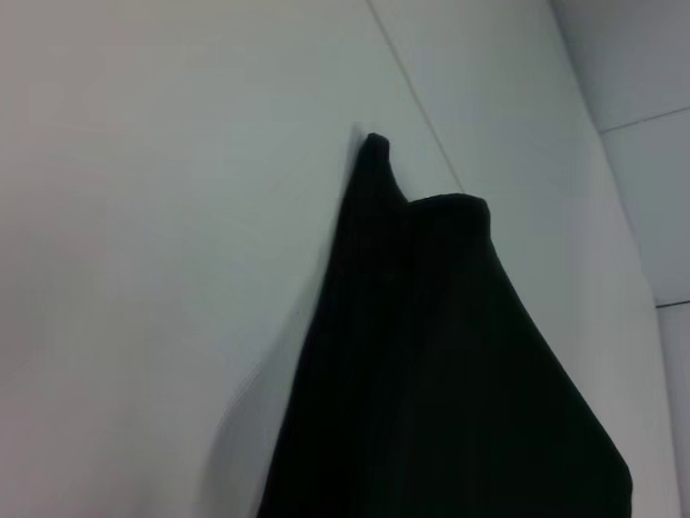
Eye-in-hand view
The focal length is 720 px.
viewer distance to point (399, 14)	17 inches
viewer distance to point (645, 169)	43 inches
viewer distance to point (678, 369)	45 inches
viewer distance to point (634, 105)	40 inches
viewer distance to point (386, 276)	13 inches
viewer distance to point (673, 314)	48 inches
